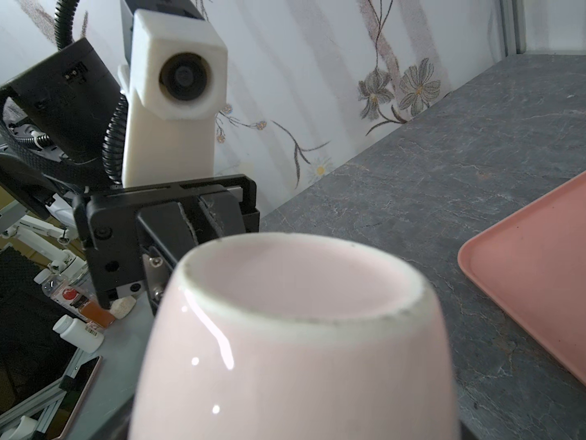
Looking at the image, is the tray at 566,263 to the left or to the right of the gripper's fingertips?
Right
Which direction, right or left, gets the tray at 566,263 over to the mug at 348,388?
Left
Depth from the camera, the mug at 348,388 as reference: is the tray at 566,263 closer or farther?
Farther
